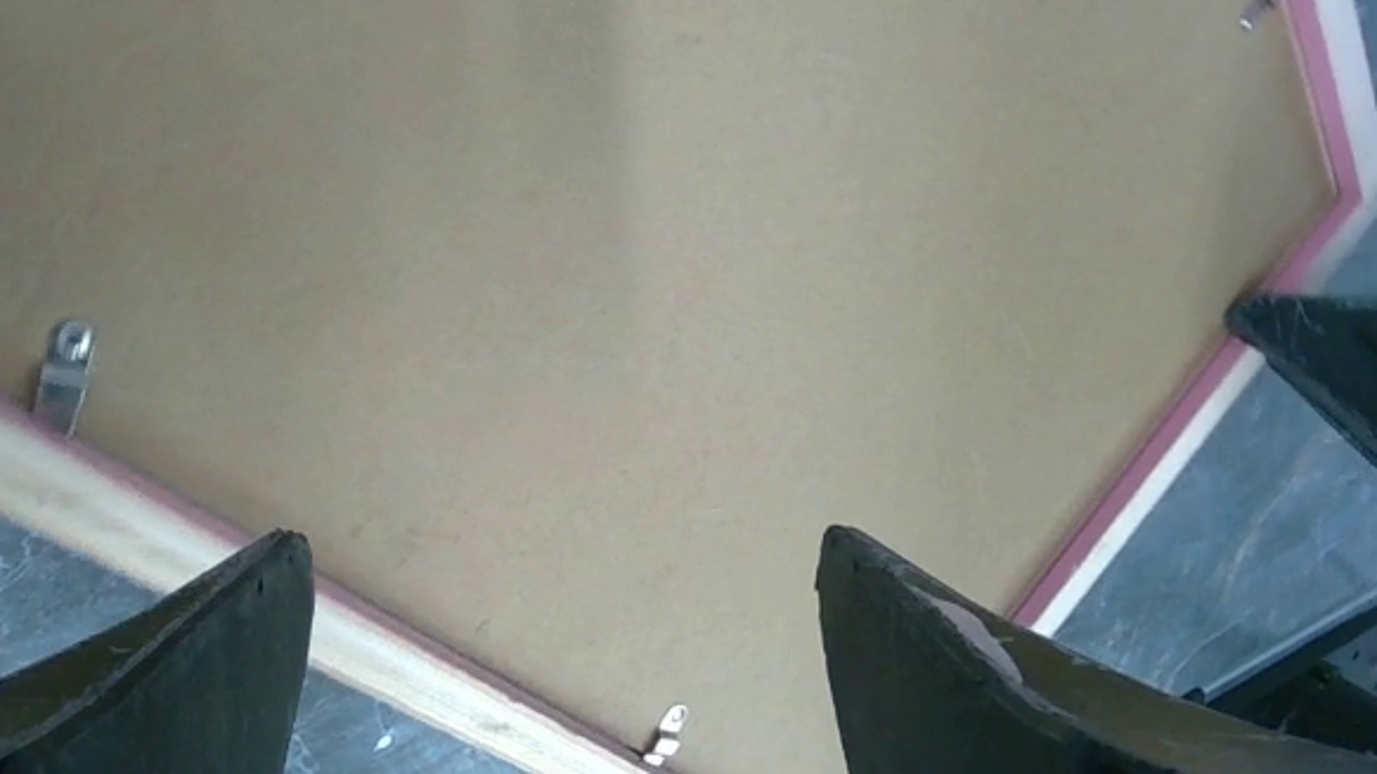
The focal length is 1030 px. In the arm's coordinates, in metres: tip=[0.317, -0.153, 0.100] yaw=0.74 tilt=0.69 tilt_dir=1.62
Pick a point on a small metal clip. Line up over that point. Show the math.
Small metal clip: at (67, 360)
Spot straight below the gripper: (370, 373)
Gap right in the picture ≈ -0.059 m
Gap up in the picture ≈ 0.012 m
Picture right, in the arm's axes = (cos(yaw), sin(yaw)) = (cos(0.74), sin(0.74)) = (0.738, 0.674)
Picture up, in the arm's axes = (-sin(yaw), cos(yaw)) = (-0.674, 0.738)
Move = gap right × picture right + gap up × picture up = -0.059 × (0.738, 0.674) + 0.012 × (-0.674, 0.738) = (-0.052, -0.031) m
New position = tip + move = (0.317, -0.153) + (-0.052, -0.031) = (0.265, -0.184) m
Length of the move = √((-0.052)² + (-0.031)²) = 0.061 m
Lined up before the move (within 0.02 m)? 0.061 ≥ 0.02, so no
